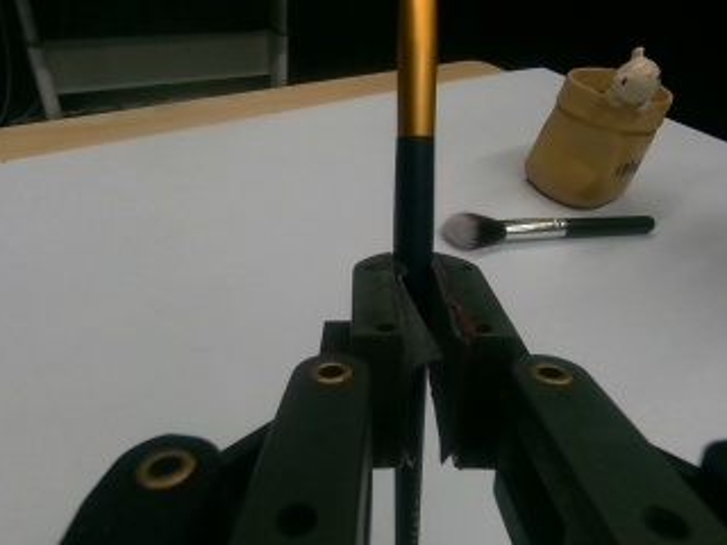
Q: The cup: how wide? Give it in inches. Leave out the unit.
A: 2.7
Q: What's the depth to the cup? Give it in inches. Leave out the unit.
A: 12.8
